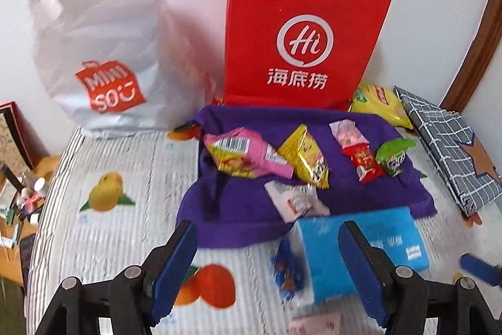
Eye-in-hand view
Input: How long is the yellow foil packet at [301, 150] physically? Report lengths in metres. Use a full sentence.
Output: The maximum extent of the yellow foil packet at [301, 150] is roughly 0.082 m.
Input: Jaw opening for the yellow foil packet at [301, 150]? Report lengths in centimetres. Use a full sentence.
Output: The real-world width of the yellow foil packet at [301, 150] is close to 4.5 cm.
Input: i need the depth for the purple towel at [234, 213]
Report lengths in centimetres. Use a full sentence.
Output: The purple towel at [234, 213] has a depth from the camera of 28.6 cm.
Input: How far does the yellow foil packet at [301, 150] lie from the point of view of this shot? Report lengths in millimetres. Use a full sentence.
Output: The camera is separated from the yellow foil packet at [301, 150] by 314 mm.
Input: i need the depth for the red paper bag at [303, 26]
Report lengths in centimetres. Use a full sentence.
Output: Measured from the camera, the red paper bag at [303, 26] is 29.4 cm away.
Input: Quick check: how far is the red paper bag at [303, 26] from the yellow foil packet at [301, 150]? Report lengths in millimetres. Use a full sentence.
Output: The red paper bag at [303, 26] and the yellow foil packet at [301, 150] sit about 176 mm from each other.
